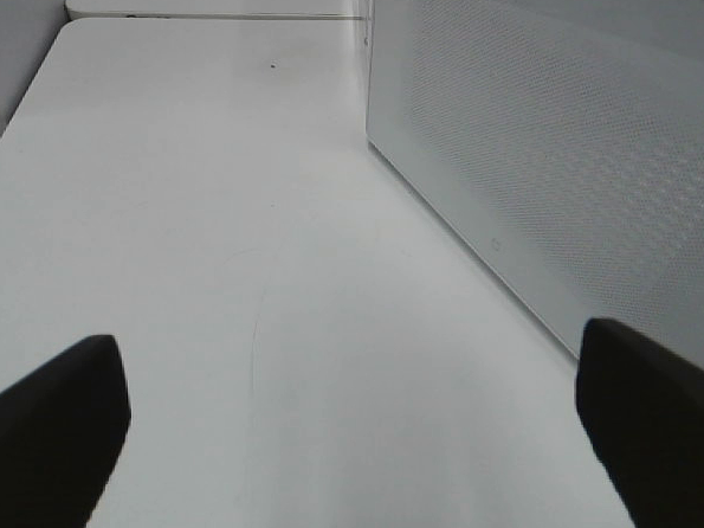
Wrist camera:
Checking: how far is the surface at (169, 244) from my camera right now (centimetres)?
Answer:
The depth is 46.5 centimetres.
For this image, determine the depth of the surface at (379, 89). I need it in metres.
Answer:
It's 0.486 metres away.
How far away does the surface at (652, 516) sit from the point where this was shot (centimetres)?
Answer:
About 10.0 centimetres.
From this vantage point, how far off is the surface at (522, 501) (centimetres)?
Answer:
Its depth is about 34.7 centimetres.
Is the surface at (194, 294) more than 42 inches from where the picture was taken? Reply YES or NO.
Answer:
NO
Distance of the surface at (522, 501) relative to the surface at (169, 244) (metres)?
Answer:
Somewhere around 0.311 metres.
